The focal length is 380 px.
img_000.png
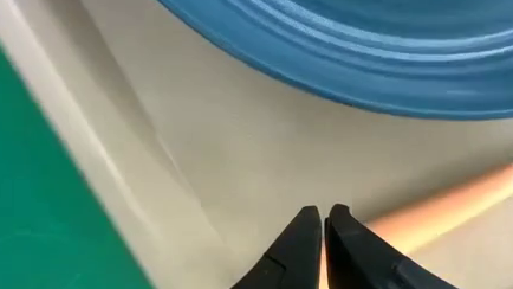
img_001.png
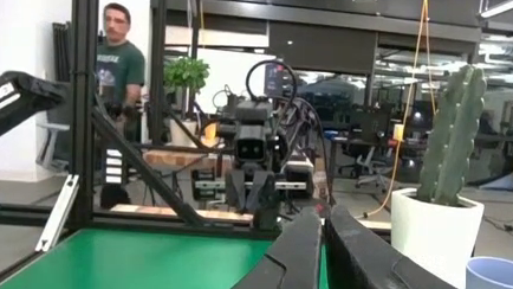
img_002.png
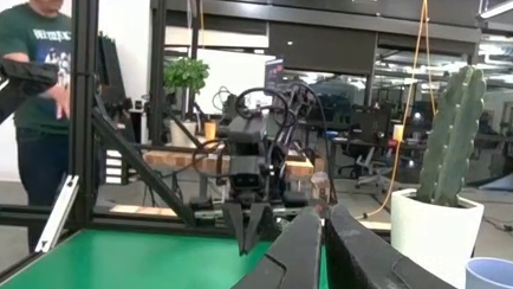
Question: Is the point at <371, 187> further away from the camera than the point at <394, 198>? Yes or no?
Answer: Yes

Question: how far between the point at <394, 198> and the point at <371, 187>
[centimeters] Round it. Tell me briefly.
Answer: Best guess: 367 cm.

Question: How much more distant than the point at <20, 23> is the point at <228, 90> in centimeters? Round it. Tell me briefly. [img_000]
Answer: Approximately 3 cm.

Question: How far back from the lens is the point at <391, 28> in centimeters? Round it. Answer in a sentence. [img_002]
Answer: It's 420 cm away.

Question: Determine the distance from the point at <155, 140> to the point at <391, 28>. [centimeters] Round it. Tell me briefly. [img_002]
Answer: 330 cm or so.

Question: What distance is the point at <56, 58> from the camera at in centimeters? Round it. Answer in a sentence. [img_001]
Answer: The depth is 360 cm.

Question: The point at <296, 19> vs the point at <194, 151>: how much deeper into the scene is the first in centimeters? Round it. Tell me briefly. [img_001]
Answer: By about 246 cm.

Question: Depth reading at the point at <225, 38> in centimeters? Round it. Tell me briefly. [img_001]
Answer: Around 444 cm.

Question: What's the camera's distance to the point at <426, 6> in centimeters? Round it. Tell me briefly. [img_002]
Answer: About 406 cm from the camera.

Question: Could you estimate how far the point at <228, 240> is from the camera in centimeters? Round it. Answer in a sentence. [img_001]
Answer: It's about 73 cm away.

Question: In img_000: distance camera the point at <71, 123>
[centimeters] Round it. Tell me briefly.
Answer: About 14 cm from the camera.

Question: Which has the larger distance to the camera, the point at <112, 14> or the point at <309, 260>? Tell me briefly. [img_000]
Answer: The point at <112, 14>.

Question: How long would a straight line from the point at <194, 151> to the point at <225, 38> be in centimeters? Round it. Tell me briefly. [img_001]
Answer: Estimated: 293 cm.

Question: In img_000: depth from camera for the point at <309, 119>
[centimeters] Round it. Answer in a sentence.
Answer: The point at <309, 119> sits about 16 cm away.

